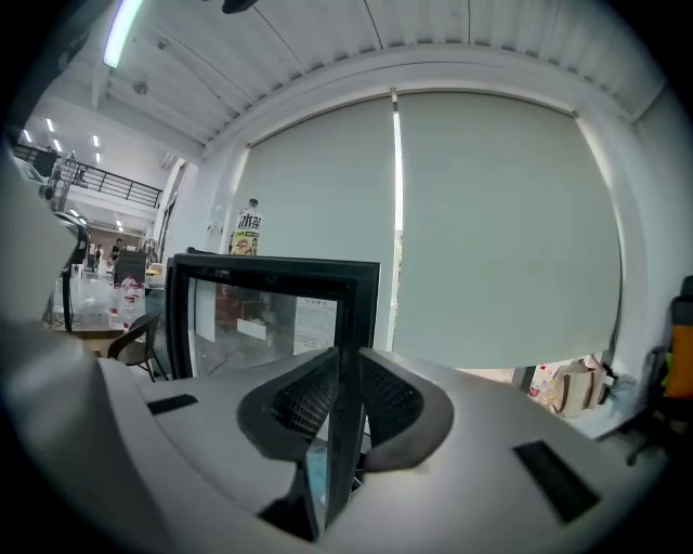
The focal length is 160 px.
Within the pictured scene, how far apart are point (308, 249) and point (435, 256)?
79.8 centimetres

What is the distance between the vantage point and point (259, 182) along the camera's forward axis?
140.9 centimetres

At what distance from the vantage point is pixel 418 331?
0.793 meters

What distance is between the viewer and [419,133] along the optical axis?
856 millimetres

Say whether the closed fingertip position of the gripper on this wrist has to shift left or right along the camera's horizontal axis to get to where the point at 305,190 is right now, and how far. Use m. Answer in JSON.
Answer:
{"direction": "left", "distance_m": 0.328}

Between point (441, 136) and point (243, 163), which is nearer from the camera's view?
point (441, 136)

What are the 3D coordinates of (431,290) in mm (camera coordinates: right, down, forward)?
(419, 101, 788)

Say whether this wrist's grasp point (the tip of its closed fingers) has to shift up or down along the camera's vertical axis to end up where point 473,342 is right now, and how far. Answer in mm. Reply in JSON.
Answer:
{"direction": "down", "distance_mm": 313}

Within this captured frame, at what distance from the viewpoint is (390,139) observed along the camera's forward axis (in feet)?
3.054

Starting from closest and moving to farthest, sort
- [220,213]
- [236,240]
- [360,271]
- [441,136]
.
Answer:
1. [360,271]
2. [236,240]
3. [220,213]
4. [441,136]

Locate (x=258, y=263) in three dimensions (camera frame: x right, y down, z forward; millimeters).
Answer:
(-104, -9, 172)

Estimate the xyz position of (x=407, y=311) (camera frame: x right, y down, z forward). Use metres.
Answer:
(0.305, 0.212, 0.826)

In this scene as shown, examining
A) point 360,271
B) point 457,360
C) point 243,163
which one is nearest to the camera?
point 360,271

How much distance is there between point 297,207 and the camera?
3.853 feet

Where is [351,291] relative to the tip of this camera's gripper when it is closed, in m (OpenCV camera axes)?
(0.009, -0.033, 0.049)

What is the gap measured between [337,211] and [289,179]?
2.020 ft

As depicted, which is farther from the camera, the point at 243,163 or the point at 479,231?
the point at 243,163

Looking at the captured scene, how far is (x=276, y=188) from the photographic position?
1.292m

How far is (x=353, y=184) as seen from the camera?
3.308ft

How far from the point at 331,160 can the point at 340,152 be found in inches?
3.70

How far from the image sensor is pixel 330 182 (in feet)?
3.535

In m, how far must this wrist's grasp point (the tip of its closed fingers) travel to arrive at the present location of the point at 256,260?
0.136

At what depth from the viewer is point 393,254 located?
34.58 inches

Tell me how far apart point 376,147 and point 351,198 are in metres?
0.421

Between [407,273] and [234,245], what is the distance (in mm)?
784

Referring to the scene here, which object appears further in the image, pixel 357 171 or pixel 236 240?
pixel 357 171

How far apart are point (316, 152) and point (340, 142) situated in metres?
0.215
